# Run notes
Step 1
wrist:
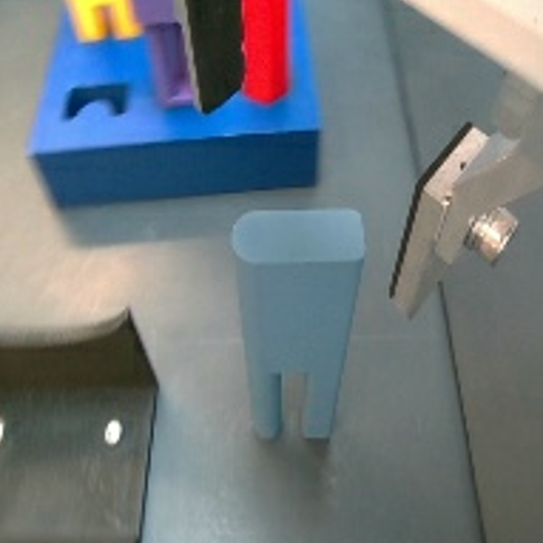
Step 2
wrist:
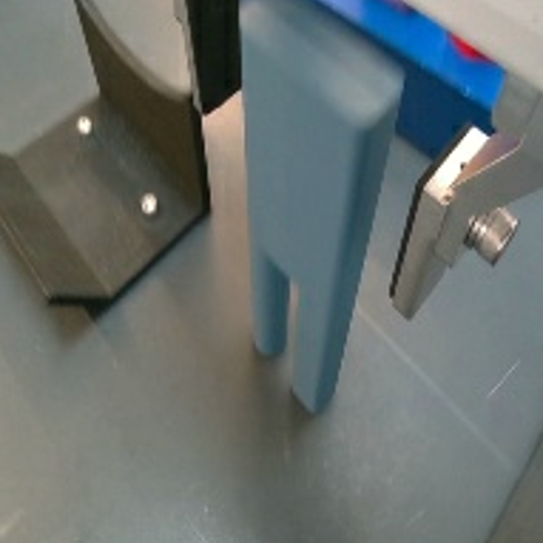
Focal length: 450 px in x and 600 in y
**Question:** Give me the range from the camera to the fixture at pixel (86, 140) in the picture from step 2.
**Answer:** 310 mm

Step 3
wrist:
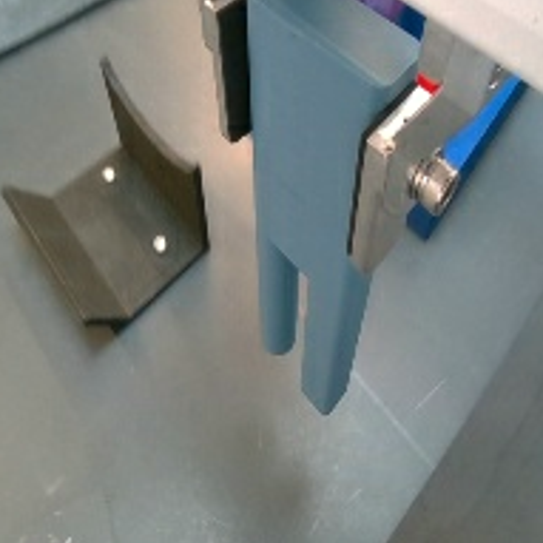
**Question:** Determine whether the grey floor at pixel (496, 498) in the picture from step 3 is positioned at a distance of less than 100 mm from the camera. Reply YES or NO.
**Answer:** NO

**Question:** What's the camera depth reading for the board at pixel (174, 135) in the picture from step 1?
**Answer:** 348 mm

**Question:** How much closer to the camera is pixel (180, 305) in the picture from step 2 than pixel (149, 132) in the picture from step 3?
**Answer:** 80 mm

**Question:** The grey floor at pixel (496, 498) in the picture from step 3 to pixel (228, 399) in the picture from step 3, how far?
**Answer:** 173 mm

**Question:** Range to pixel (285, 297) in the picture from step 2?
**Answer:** 217 mm

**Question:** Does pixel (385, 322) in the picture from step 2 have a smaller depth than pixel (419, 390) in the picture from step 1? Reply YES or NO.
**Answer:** YES

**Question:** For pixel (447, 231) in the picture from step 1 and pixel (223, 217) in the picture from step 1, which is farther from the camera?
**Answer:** pixel (223, 217) in the picture from step 1

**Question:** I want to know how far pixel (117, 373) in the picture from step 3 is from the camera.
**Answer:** 321 mm

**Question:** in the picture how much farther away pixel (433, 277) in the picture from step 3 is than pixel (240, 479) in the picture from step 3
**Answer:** 68 mm

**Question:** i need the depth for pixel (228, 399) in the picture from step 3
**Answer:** 315 mm

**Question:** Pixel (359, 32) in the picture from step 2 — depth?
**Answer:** 303 mm

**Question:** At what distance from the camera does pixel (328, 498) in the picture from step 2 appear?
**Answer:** 217 mm

